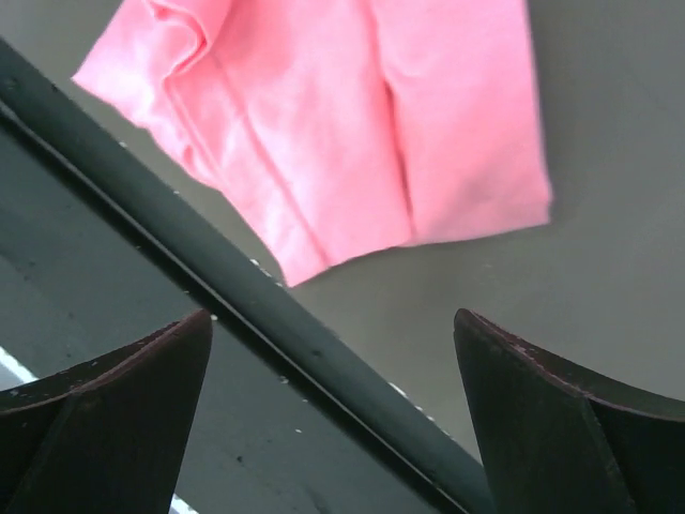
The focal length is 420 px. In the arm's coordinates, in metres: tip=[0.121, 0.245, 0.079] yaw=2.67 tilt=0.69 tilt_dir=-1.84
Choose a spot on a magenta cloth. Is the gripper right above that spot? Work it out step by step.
Magenta cloth: pixel (360, 127)
Spot straight below the gripper: (356, 272)
Error right in the picture ~ 0.002 m
Error up in the picture ~ 0.071 m
Picture right, in the arm's axes = (cos(yaw), sin(yaw)) = (cos(2.67), sin(2.67)) = (-0.891, 0.454)
Picture up, in the arm's axes = (-sin(yaw), cos(yaw)) = (-0.454, -0.891)
Move = error right * picture right + error up * picture up = 0.002 * (-0.891, 0.454) + 0.071 * (-0.454, -0.891) = (-0.034, -0.062) m
New position = tip + move = (0.121, 0.245) + (-0.034, -0.062) = (0.087, 0.183) m
Distance to move = sqrt((-0.034)**2 + (-0.062)**2) = 0.071 m
Lined up (within 0.02 m)? 0.071 >= 0.02, so no
